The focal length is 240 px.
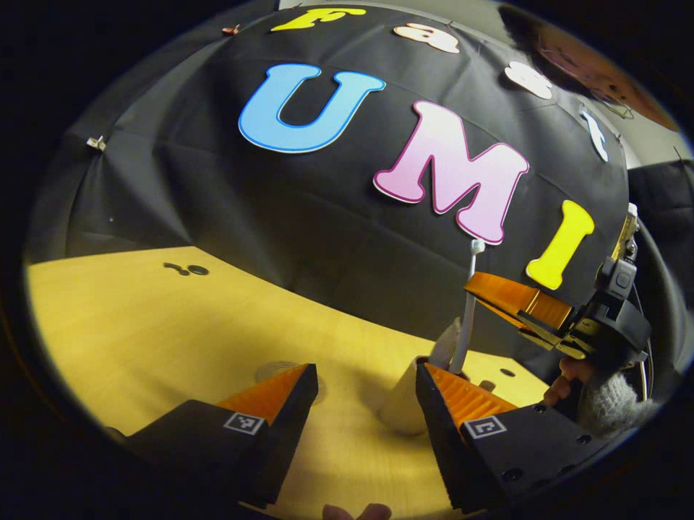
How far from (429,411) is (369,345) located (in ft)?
1.228

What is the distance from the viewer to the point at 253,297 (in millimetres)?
479

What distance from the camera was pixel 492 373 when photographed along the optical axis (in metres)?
0.443

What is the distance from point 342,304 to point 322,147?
43.9 centimetres

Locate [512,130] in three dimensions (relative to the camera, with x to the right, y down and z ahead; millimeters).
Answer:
(436, -415, 414)

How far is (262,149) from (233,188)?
0.135m

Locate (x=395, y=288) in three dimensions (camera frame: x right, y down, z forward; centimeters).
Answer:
(11.9, 8.0, 55.6)

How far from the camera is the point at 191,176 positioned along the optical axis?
502mm

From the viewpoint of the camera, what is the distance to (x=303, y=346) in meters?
0.364

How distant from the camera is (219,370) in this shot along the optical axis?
22.0cm

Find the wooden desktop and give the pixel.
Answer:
(148, 325)

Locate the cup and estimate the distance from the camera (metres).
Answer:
(405, 404), 0.206 metres

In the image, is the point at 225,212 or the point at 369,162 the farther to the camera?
the point at 225,212

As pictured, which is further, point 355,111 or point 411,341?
point 411,341

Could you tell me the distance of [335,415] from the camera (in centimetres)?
21.5

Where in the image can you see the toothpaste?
(444, 347)

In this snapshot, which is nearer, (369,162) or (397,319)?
(369,162)

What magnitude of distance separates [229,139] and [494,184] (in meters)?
0.682

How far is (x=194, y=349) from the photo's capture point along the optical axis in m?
0.231

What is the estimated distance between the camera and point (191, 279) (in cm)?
41.5
